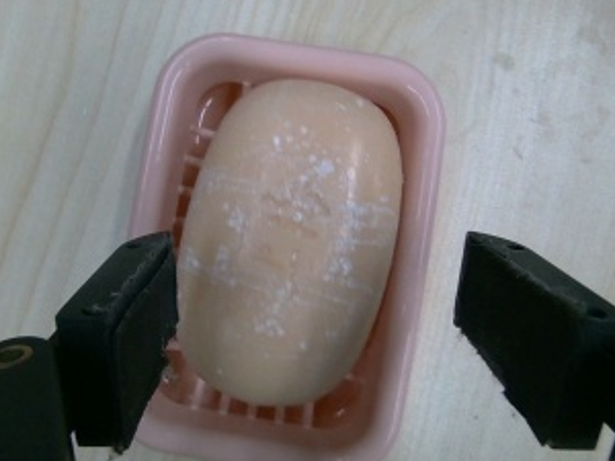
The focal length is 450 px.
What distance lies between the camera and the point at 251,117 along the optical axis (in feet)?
0.391

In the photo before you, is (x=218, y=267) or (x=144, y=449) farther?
(x=144, y=449)

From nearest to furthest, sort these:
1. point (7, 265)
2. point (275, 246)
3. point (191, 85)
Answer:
point (275, 246), point (191, 85), point (7, 265)

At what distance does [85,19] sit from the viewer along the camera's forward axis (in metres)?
0.159

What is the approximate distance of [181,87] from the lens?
134 millimetres

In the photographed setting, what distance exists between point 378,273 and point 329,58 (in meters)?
0.065

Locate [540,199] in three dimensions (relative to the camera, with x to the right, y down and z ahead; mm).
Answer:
(82, -11, 162)

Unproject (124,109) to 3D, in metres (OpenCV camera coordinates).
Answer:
(-0.067, -0.044, 0.159)

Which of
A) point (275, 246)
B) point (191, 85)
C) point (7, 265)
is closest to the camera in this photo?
point (275, 246)

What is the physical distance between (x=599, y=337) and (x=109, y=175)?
150mm

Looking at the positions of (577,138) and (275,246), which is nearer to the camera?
(275,246)

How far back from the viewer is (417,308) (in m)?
0.129

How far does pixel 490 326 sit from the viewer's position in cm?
8.9

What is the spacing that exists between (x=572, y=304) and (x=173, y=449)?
0.359 feet

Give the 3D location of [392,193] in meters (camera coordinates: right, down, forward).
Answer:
(0.023, -0.010, 0.122)

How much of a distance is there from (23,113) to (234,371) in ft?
0.409

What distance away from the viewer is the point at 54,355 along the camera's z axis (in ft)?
0.206

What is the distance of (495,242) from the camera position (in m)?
0.093

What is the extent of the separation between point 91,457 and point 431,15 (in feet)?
0.660

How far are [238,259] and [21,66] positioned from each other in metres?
0.120

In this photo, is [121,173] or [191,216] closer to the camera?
[191,216]

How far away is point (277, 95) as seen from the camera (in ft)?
0.397

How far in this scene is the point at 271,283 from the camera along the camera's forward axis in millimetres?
114
